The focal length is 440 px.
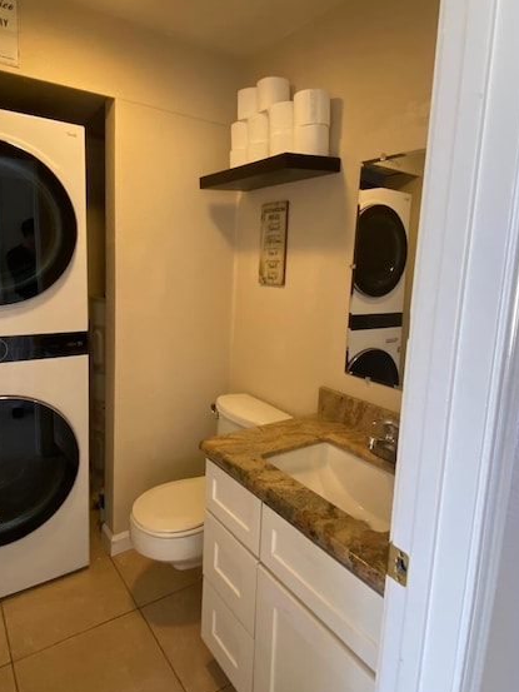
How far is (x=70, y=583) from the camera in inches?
77.8

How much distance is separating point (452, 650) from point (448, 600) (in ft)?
0.27

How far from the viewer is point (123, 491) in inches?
84.8

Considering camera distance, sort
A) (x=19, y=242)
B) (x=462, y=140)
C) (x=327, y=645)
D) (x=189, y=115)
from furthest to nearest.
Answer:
(x=189, y=115), (x=19, y=242), (x=327, y=645), (x=462, y=140)

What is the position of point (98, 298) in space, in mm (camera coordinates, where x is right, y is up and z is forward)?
(-868, 261, 2309)

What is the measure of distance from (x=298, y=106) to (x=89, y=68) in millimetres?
877

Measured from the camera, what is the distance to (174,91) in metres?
1.93

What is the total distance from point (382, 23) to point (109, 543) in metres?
2.49

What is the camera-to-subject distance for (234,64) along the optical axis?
6.84 feet

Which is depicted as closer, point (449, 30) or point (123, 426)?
point (449, 30)

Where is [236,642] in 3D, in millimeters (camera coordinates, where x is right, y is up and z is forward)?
(-78, -920, 1443)

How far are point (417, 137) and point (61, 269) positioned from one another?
1368 mm

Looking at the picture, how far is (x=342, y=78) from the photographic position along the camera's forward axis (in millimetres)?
1644

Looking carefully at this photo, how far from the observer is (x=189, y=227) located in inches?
82.6

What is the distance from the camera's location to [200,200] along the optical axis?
2.10 metres

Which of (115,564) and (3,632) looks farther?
(115,564)

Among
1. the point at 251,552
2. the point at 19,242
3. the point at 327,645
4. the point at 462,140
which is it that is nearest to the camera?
the point at 462,140

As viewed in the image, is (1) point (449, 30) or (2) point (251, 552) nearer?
(1) point (449, 30)

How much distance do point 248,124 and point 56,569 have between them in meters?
2.08

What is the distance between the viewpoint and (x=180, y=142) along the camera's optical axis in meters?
1.99

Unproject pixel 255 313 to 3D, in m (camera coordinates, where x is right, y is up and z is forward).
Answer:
(-0.03, 0.17, 2.18)

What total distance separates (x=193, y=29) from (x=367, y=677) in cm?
226

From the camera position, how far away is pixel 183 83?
1.95 meters
